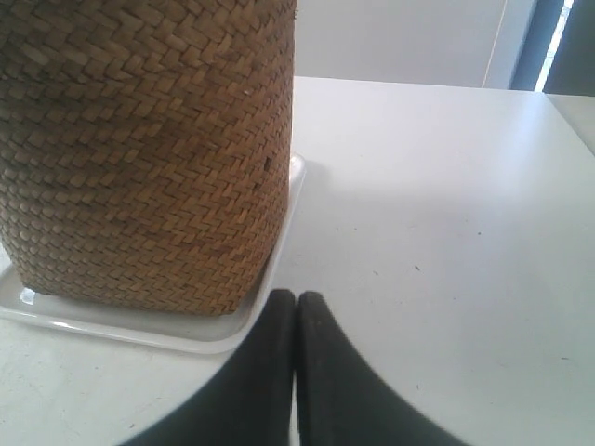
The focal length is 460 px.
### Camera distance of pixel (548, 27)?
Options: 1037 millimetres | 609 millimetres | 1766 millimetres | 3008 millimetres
1037 millimetres

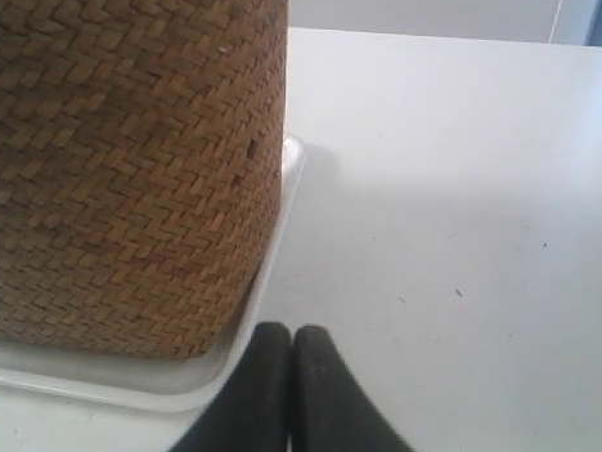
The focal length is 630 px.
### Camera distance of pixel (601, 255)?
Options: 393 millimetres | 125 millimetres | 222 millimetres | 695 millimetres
393 millimetres

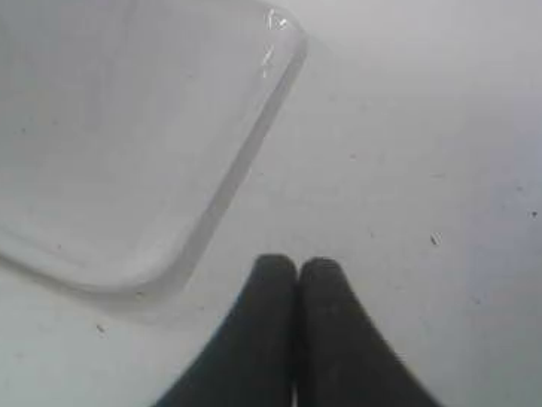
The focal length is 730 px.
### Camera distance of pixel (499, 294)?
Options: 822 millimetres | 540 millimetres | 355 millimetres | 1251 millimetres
355 millimetres

